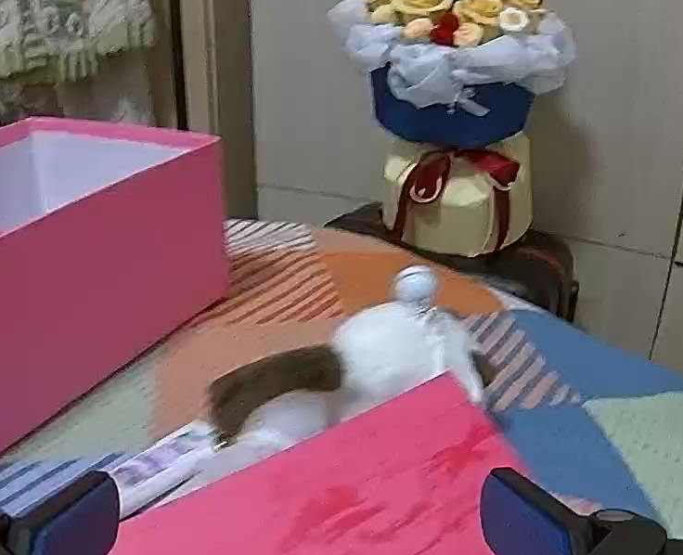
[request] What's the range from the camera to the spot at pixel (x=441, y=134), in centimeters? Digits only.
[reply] 77.3
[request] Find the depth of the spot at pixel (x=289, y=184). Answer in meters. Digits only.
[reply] 1.169
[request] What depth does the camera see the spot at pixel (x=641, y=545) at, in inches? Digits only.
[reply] 3.3
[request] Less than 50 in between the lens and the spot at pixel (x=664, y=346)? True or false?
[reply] True
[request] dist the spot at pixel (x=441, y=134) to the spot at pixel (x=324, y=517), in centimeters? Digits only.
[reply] 59.8
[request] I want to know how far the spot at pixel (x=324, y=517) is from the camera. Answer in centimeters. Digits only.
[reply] 24.4
